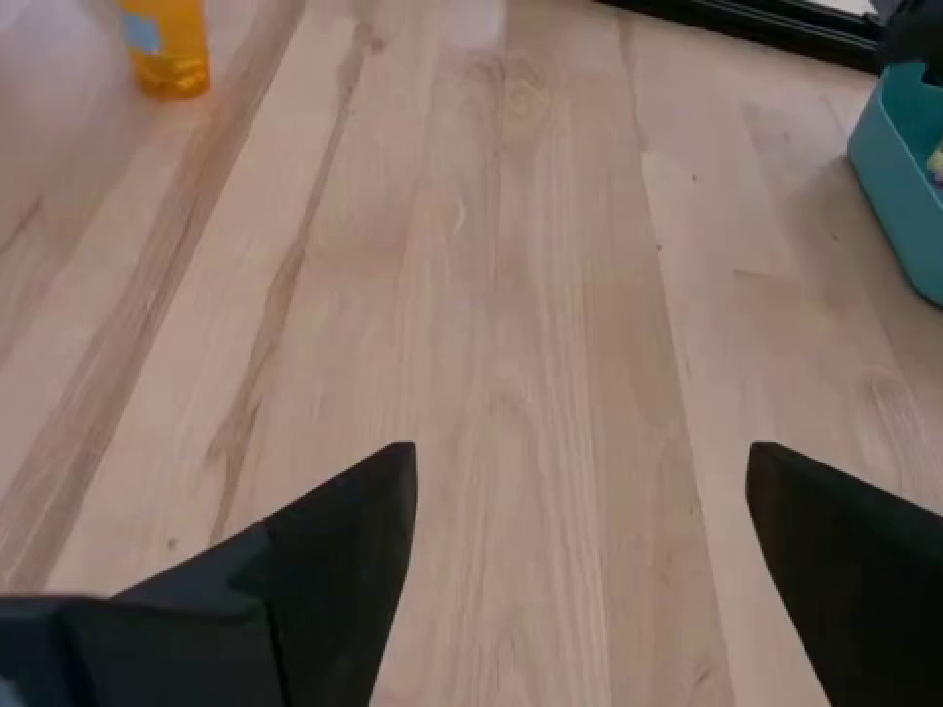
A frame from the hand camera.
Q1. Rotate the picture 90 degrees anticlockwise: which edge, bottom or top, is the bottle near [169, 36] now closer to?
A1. Bottom

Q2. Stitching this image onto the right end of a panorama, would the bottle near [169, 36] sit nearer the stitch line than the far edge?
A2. Yes

